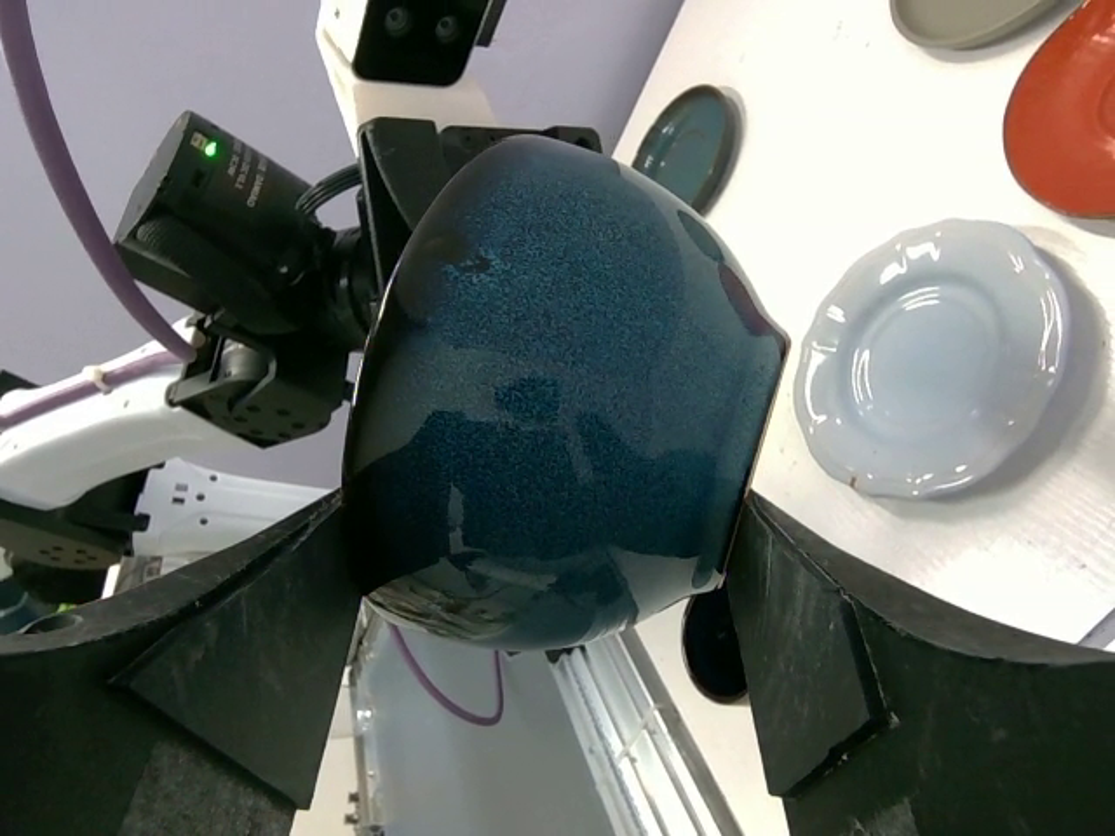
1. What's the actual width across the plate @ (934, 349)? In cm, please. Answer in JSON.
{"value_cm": 14.8}
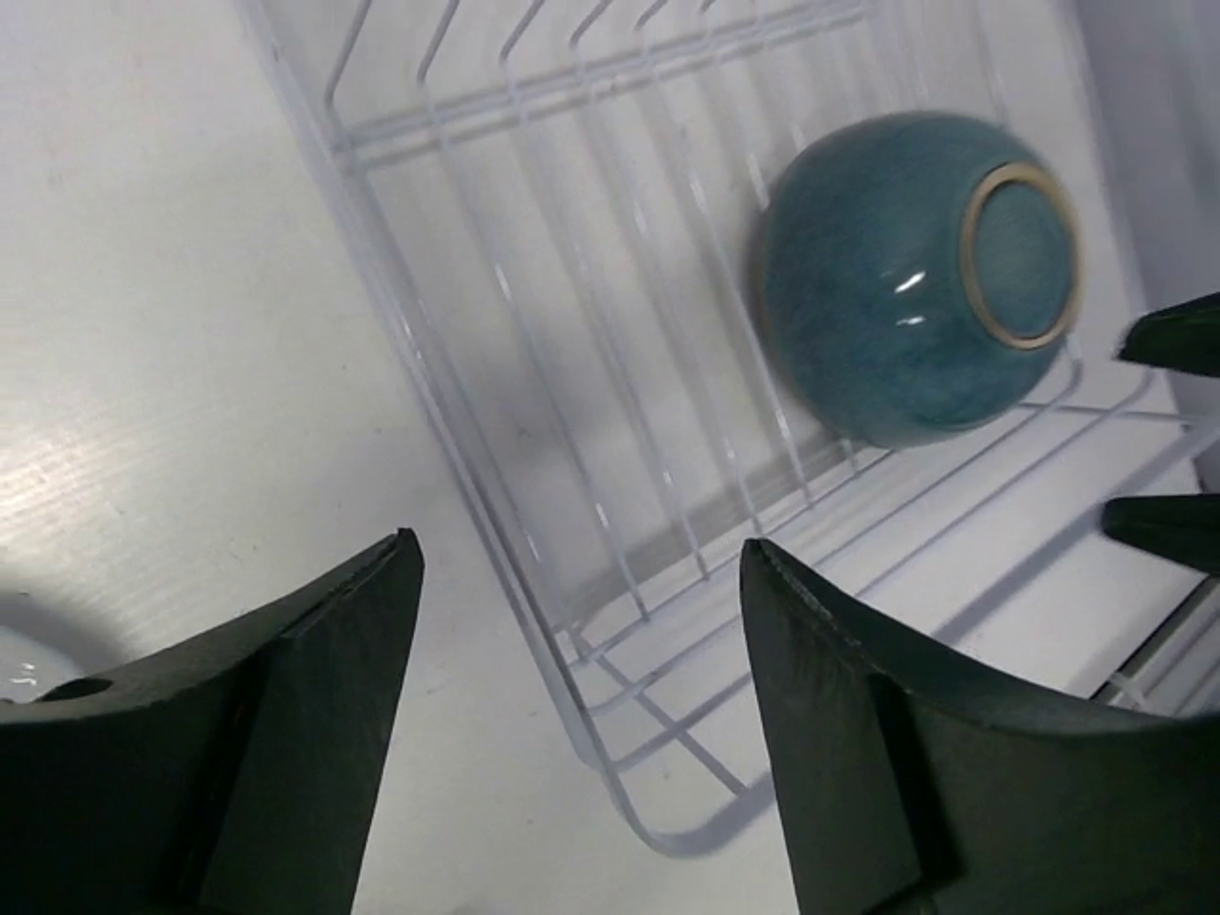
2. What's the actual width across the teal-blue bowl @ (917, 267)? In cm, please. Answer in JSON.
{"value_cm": 12.1}
